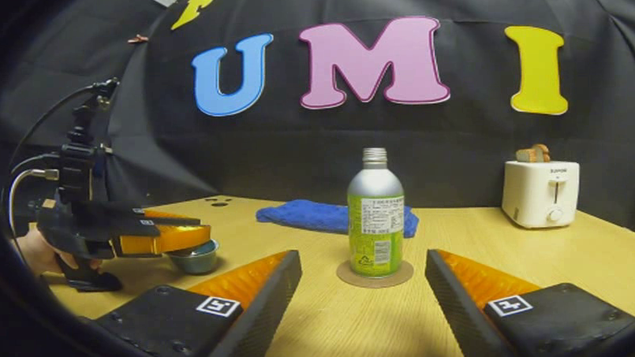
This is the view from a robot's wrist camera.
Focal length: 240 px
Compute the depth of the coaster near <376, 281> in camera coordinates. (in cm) It's roughly 25.6 cm from the lens.
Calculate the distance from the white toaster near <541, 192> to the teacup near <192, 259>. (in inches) The distance is about 23.0 in.
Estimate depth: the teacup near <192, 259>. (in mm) It's 246 mm away.
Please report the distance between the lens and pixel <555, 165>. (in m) I'd estimate 0.270 m.
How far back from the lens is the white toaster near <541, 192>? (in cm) Somewhere near 29.4 cm.
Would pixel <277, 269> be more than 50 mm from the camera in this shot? yep
